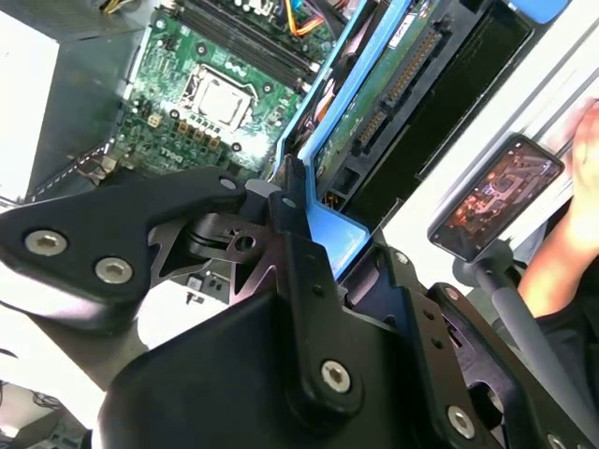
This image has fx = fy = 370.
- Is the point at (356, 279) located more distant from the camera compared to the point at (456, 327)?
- Yes
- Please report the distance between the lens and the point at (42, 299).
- 0.062 metres
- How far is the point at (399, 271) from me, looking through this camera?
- 0.117 metres
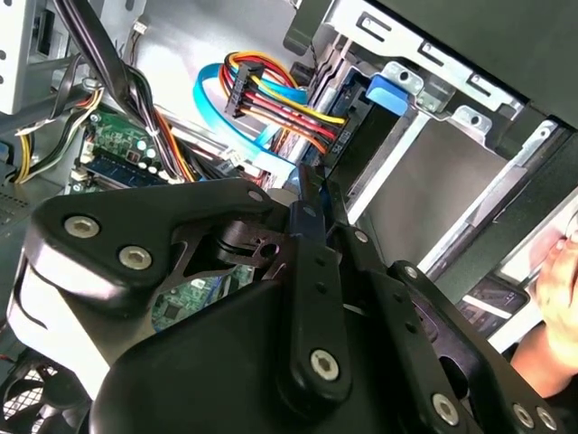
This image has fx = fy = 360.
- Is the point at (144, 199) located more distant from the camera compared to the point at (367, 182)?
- No
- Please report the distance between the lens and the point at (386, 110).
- 0.151 metres
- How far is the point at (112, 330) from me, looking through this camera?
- 0.066 metres
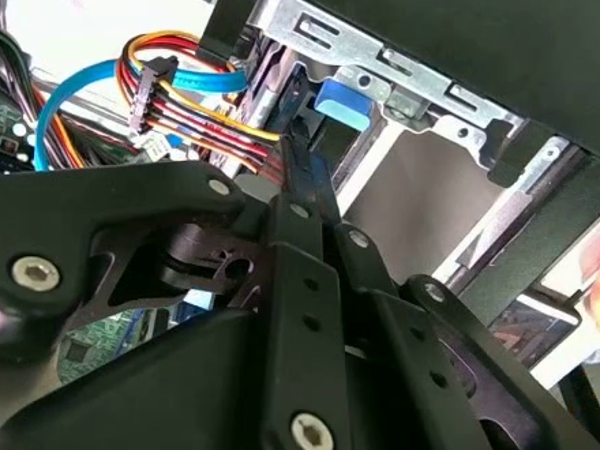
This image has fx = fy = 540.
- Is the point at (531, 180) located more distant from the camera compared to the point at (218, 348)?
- Yes
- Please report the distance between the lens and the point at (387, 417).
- 0.085 metres
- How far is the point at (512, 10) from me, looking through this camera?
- 0.134 metres
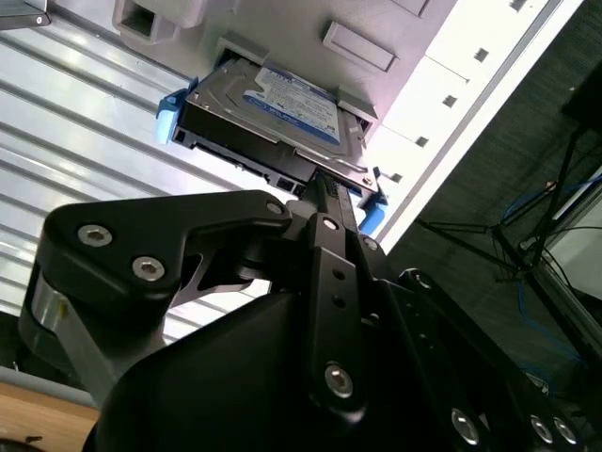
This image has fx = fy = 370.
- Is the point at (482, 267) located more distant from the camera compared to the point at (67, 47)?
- Yes
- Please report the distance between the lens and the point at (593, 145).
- 1.116 metres
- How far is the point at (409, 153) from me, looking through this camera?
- 0.334 metres
